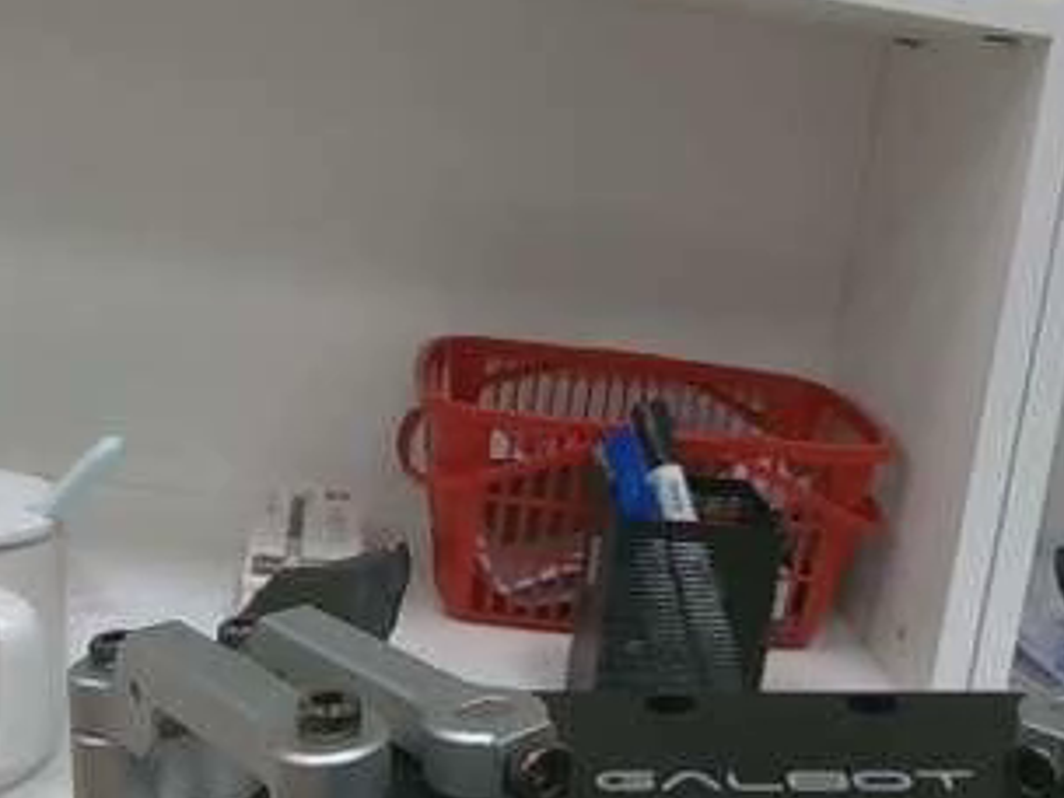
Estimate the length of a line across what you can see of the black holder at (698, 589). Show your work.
Actual span ≈ 7.7 cm
Opposite edges: (586, 575), (774, 599)
Span in the image = √((774 - 586)² + (599 - 575)²) = 190 px
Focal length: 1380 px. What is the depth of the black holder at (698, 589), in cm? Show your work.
Depth = focal length × actual span / span in the image = 1380 × 7.7 / 190 = 55.9 cm
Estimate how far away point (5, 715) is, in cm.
44.5
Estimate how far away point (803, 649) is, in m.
0.719
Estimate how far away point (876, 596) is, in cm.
73.1
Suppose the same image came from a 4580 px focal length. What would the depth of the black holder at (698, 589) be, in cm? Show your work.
Depth = focal length × actual span / span in the image = 4580 × 7.7 / 190 = 185.6 cm
